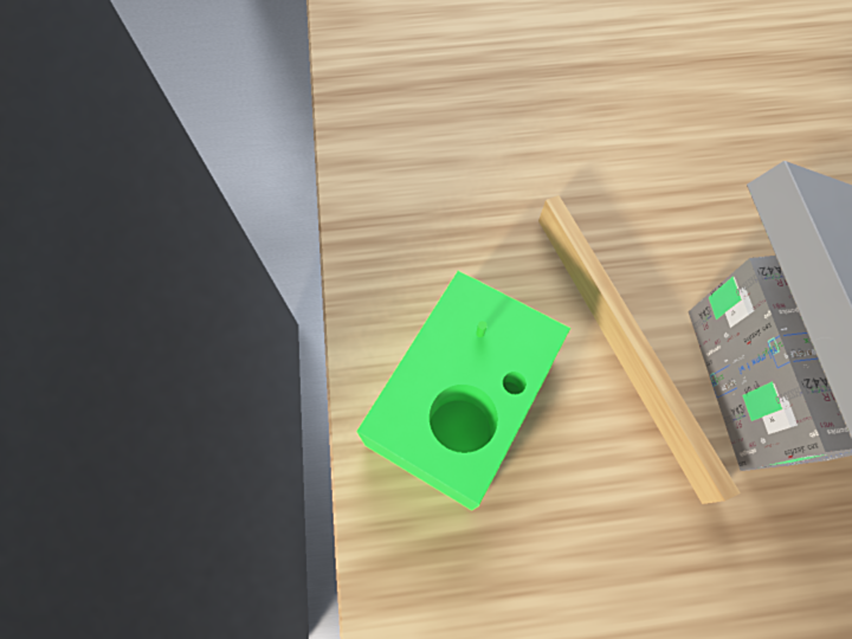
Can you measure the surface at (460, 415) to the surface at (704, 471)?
Roughly 0.126 m.
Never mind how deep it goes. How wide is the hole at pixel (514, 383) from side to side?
Roughly 0.012 m.
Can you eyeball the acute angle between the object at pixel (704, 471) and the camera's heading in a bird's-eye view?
Roughly 23°.
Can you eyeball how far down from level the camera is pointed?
Roughly 68°.
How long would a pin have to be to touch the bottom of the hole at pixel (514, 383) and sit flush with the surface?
Roughly 0.019 m.
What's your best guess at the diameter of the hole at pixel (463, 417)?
Roughly 0.034 m.
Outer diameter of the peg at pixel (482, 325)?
Roughly 0.005 m.
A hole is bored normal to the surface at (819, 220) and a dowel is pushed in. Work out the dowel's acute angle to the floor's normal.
Roughly 26°.
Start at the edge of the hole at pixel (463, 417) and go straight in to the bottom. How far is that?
Roughly 0.033 m.
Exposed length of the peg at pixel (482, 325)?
Roughly 0.012 m.
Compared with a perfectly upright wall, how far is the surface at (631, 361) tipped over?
Roughly 0°.
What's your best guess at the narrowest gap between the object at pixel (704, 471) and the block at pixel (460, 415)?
Roughly 0.034 m.
